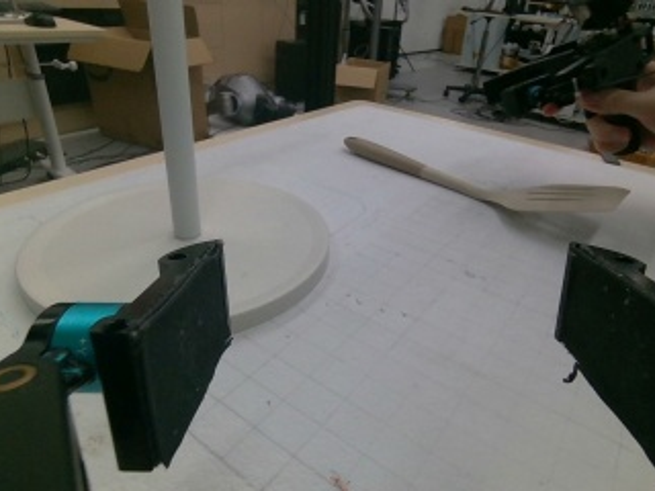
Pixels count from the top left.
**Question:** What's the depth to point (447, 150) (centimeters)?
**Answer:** 57.9cm.

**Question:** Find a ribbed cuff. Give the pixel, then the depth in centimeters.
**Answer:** Not visible.

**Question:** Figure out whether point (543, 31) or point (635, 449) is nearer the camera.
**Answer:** Point (635, 449).

